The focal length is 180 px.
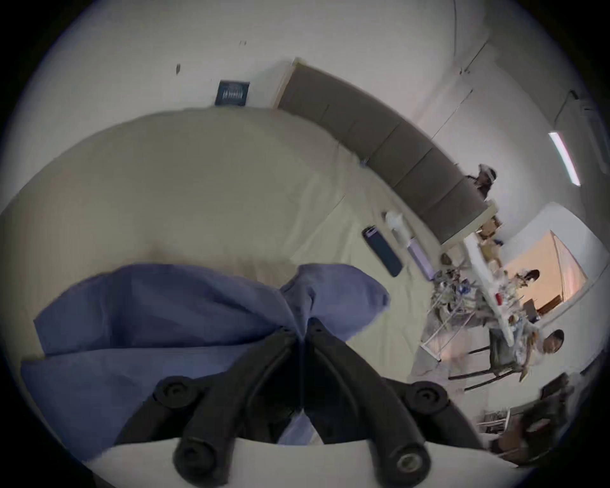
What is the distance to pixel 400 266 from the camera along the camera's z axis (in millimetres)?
455

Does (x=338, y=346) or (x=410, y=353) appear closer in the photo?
(x=338, y=346)

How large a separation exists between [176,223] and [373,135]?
731 millimetres

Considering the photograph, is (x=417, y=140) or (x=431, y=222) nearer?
(x=417, y=140)

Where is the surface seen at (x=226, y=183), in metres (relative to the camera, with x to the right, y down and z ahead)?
(-0.165, -0.128, 0.338)

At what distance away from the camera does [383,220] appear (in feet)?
1.750

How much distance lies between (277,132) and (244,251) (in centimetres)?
50.6

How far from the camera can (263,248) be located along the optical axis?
296 mm

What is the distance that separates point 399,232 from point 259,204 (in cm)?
43.7

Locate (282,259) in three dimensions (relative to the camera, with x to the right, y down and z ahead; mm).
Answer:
(-38, 25, 301)

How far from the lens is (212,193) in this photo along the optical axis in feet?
1.015

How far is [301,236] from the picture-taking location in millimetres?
348

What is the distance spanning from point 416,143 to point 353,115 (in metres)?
0.285

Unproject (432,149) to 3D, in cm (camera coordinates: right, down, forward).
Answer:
(47.7, -35.7, 50.2)

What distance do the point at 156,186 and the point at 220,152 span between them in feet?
0.622

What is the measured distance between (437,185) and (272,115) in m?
0.760

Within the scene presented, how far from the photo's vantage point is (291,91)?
28.23 inches

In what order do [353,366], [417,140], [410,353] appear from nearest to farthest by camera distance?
[353,366] → [410,353] → [417,140]

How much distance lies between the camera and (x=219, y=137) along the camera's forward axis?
0.427 m

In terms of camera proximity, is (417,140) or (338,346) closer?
(338,346)

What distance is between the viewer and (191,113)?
466mm

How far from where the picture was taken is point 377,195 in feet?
1.927

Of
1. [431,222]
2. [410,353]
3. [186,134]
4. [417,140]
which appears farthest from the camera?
[431,222]
